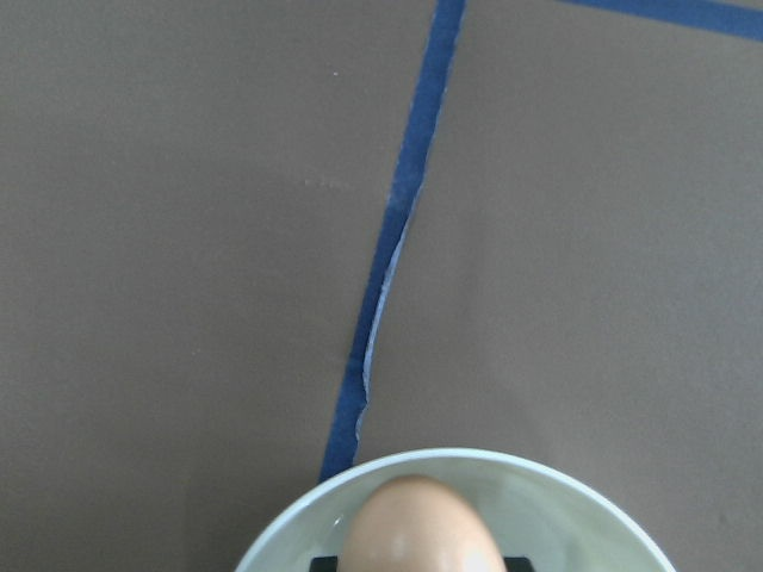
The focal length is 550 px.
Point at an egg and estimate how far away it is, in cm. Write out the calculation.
Pixel: (414, 524)
Edge pixels: (351, 523), (484, 523)
Size in the image = 484 - 351 = 133 px
Physical size ~ 3.6 cm
Distance from the camera = focal length * physical size / size in the image = 550 * 3.6 / 133 = 14.9 cm
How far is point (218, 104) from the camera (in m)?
0.191
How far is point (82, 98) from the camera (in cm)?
19.5
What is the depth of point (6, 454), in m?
0.189
